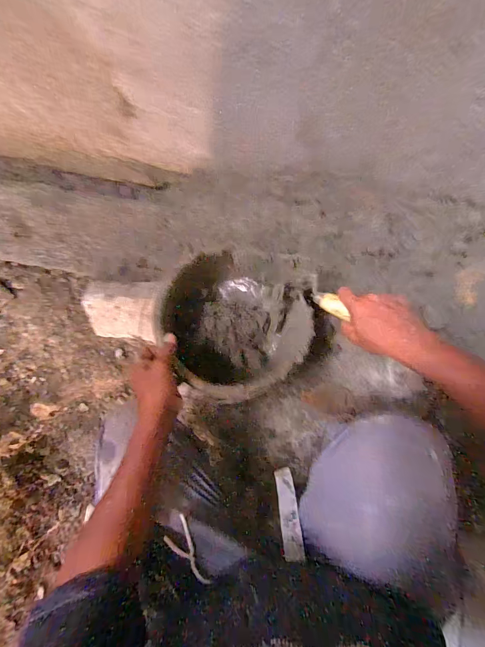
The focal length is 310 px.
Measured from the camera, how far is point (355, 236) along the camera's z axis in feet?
2.128

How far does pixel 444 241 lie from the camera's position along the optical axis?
63.5 cm

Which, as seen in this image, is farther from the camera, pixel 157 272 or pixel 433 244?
pixel 157 272

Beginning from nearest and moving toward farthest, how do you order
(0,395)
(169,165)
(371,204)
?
1. (371,204)
2. (169,165)
3. (0,395)

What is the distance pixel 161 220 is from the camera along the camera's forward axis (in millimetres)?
737

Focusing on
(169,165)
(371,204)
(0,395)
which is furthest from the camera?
(0,395)

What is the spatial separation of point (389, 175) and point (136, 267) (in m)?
0.571

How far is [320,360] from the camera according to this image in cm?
71.4

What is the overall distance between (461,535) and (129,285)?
69.0 centimetres

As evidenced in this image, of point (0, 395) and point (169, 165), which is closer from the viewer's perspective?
point (169, 165)

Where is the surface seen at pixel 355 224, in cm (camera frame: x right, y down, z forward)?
(23.5, -20.5, 64.0)

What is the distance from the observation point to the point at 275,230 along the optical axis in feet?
2.333

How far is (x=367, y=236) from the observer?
64.3 centimetres

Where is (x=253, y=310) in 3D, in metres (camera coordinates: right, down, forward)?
(0.021, -0.026, 0.599)

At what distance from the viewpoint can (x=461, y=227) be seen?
24.58 inches

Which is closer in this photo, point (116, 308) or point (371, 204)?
point (371, 204)

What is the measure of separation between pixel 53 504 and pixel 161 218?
0.747 metres

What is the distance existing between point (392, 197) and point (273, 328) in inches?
13.67

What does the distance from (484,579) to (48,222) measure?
0.966 meters

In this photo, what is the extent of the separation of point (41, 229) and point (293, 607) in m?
0.880

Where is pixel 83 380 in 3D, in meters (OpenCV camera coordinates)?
(-0.418, 0.150, 0.812)

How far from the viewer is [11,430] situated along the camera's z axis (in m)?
0.795

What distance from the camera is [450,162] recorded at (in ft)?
1.798
